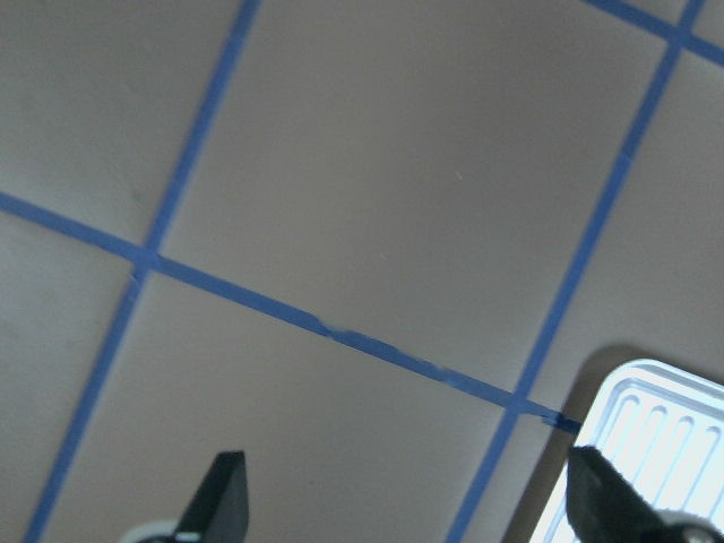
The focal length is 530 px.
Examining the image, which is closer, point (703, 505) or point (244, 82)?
point (244, 82)

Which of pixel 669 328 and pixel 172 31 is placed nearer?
pixel 172 31

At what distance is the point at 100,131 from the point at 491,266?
238 mm

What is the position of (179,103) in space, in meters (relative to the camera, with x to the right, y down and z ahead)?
(-0.105, -0.095, 0.297)

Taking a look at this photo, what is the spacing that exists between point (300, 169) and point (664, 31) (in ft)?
0.745

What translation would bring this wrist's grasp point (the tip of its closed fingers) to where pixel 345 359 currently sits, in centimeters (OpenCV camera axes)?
(-2.3, -0.5, 15.5)

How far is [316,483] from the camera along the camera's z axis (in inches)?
12.68

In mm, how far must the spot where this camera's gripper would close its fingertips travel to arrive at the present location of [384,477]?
178

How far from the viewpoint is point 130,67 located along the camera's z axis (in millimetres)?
294

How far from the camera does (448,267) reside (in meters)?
0.313

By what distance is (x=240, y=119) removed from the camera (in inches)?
11.79

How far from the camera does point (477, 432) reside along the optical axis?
1.062ft

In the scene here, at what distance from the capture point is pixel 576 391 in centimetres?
32.4

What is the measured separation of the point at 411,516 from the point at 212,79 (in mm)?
286

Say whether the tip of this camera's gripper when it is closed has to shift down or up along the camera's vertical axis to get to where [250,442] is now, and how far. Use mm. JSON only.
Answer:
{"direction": "down", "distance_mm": 46}

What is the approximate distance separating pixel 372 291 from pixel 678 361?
195 mm

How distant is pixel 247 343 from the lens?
31.2 centimetres

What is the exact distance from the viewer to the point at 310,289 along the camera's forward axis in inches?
12.22

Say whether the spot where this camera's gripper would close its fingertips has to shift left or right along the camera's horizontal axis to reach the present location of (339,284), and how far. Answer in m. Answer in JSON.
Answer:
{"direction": "left", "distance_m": 0.026}

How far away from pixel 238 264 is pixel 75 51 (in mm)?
148

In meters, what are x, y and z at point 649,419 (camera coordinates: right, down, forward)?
(0.178, 0.092, 0.327)

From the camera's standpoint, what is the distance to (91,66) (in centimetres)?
29.3

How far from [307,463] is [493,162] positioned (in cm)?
21.2

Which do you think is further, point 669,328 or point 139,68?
point 669,328

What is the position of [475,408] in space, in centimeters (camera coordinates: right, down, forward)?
(6.8, 8.4, 32.2)
